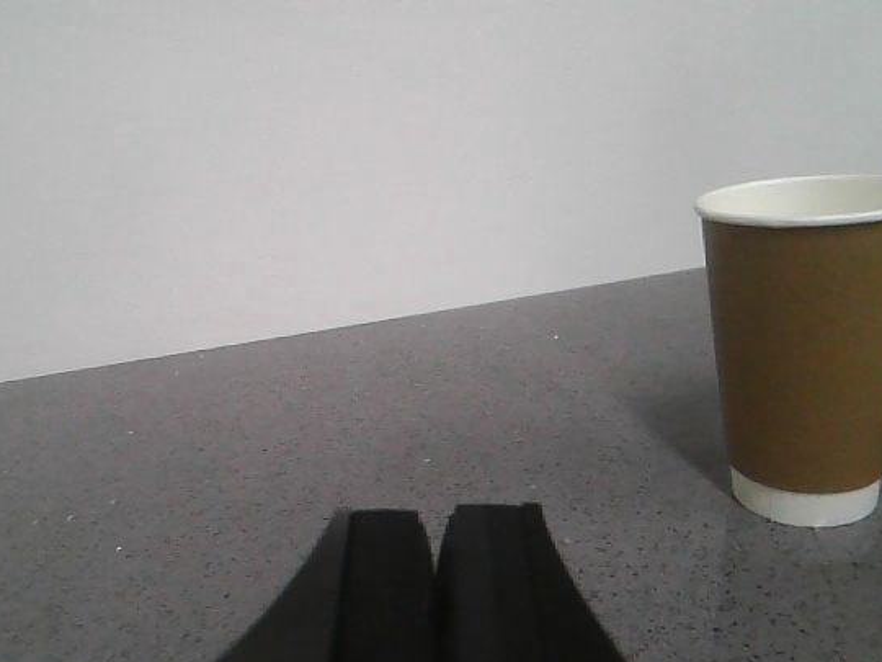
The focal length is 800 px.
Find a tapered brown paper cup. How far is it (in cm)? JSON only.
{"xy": [815, 352], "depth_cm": 30.1}
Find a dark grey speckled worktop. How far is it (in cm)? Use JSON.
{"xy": [177, 458], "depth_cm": 46.0}
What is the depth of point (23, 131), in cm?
59.8
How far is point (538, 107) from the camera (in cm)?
66.1
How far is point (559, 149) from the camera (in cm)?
67.4
